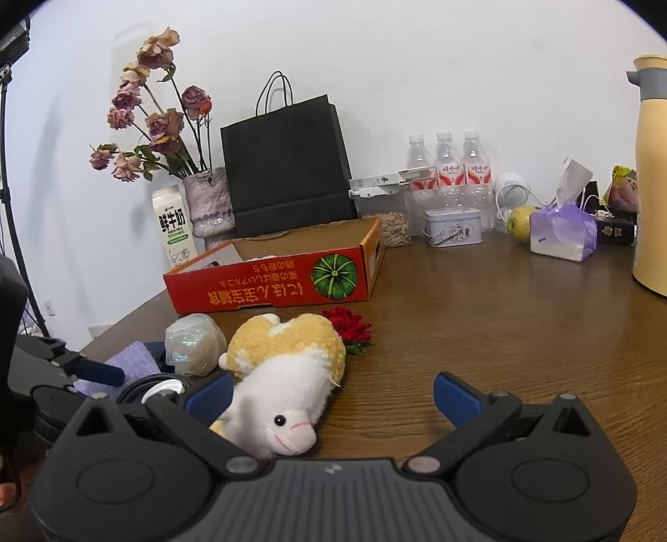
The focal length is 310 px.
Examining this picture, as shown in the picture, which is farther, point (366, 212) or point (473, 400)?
point (366, 212)

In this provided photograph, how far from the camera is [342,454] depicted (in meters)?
0.178

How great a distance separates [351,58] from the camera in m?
0.545

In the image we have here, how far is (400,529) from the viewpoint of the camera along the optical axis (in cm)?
3.9

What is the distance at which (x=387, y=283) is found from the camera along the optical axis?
0.433 meters

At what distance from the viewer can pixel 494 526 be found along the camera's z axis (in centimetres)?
3.6

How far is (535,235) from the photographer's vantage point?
0.421 metres

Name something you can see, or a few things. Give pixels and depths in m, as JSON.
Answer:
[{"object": "purple tissue pack", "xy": [562, 233], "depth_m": 0.380}, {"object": "red rose", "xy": [348, 327], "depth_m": 0.282}, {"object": "black paper bag", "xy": [288, 166], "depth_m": 0.573}, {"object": "tin", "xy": [452, 227], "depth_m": 0.539}]

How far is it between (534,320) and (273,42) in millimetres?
790

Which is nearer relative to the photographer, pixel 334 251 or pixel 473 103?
pixel 334 251

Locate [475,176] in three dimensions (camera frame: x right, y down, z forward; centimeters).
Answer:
(29.5, -26.0, 56.4)

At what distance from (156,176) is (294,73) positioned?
0.489 meters

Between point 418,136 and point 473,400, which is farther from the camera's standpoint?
point 418,136

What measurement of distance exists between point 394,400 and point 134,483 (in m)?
0.195

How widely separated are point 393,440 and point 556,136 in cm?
76.0

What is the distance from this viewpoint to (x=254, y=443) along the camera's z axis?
16.1 cm

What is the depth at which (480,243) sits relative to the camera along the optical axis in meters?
0.531

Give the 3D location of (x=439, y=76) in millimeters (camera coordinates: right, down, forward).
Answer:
(233, -499, 528)
